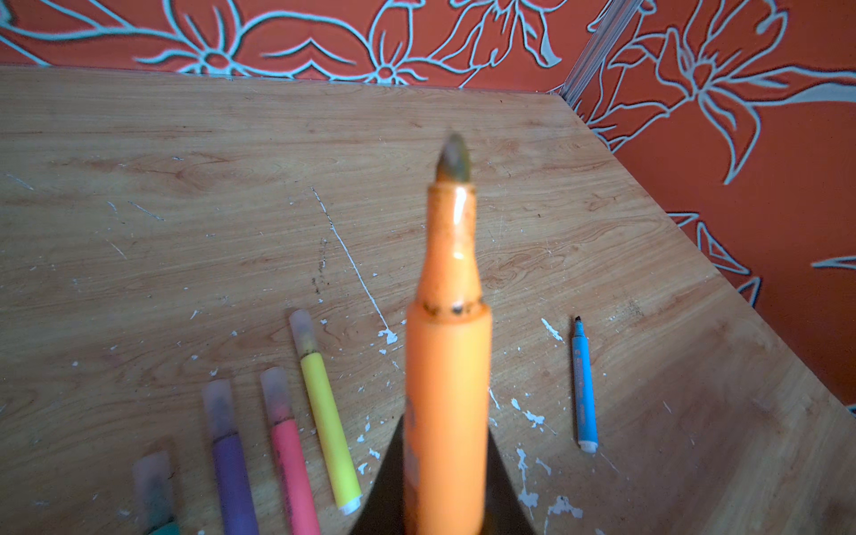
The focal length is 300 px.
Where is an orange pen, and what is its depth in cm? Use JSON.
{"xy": [447, 381], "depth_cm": 4.7}
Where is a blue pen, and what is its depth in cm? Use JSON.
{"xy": [586, 426], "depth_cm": 26.4}
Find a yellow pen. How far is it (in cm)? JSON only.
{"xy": [331, 433], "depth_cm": 20.5}
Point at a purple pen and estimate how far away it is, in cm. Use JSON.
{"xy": [230, 469], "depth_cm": 18.1}
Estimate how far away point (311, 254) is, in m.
0.28
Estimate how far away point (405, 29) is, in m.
0.46
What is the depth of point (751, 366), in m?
0.39
